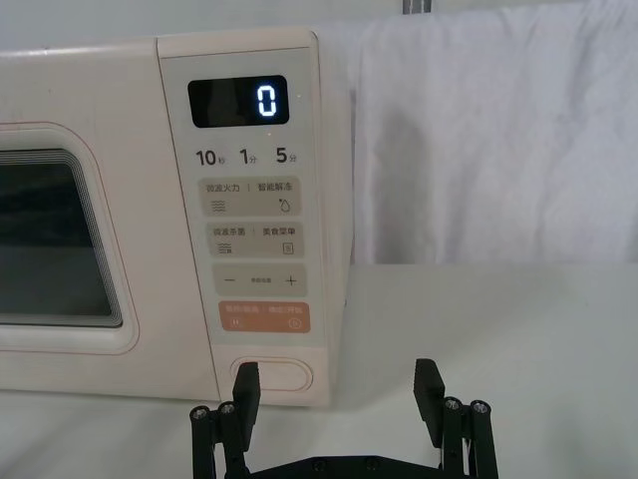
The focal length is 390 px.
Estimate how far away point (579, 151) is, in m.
0.518
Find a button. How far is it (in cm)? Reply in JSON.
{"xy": [280, 374], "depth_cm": 27.0}
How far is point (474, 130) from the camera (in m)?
0.524
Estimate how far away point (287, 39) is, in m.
0.194
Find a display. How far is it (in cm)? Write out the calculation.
Pixel: (249, 100)
Endpoints: (191, 104), (287, 99)
Apparent size = √((287 - 191)² + (104 - 99)²) = 96 px
Actual size ≈ 5.2 cm
Depth = focal length · actual size / apparent size = 390 · 5.2 / 96 = 21.1 cm
